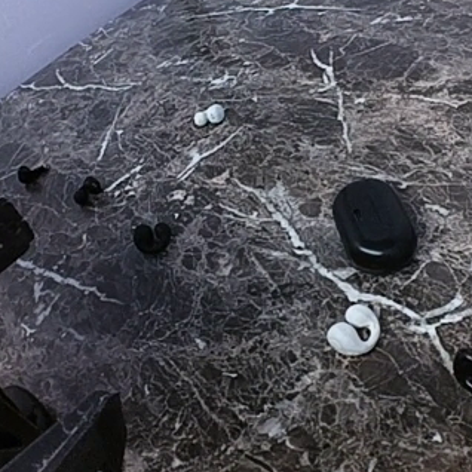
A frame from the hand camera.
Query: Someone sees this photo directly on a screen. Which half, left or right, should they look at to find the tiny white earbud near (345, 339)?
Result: Right.
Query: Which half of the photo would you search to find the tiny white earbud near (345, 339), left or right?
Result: Right.
